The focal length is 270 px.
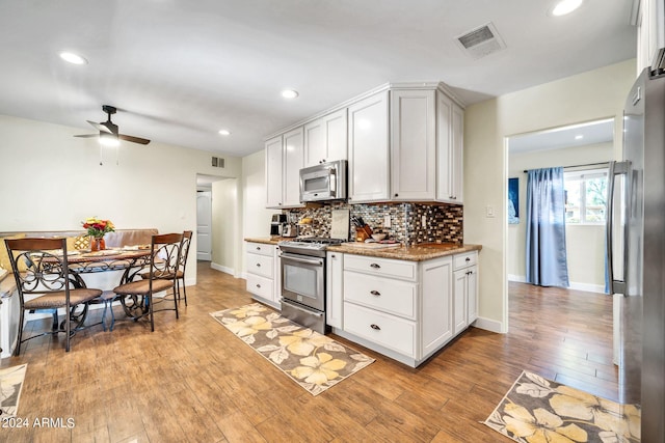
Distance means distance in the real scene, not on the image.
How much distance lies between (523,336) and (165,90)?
14.2ft

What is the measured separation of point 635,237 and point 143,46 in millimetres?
3007

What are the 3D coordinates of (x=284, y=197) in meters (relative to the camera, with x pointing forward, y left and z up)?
(3.91, 0.70, 0.35)

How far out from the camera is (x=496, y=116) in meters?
2.85

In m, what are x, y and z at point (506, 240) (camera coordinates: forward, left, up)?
(2.80, -1.80, -0.19)

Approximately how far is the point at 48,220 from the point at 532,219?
7.46 meters

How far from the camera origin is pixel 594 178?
4.54m

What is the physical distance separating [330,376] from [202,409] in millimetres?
861

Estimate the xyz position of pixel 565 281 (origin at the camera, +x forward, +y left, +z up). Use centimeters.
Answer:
(455, -393, -101)

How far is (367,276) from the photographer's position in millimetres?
2338

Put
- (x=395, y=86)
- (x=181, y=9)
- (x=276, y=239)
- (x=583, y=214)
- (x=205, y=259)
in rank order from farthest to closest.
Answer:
(x=205, y=259) → (x=583, y=214) → (x=276, y=239) → (x=395, y=86) → (x=181, y=9)

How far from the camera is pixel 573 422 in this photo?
5.10ft

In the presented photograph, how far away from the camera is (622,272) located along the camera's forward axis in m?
1.16

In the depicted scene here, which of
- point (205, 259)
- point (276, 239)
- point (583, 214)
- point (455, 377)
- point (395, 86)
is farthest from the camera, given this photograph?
point (205, 259)

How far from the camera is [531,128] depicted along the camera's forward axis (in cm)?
264

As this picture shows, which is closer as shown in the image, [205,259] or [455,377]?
[455,377]

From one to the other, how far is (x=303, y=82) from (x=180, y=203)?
3427 mm

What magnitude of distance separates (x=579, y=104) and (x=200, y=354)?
4007mm

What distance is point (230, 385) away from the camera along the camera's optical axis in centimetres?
191

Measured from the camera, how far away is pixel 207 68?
2.31 meters

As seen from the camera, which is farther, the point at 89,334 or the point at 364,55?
the point at 89,334

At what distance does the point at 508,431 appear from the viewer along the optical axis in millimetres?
1489

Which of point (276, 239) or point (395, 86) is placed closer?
point (395, 86)
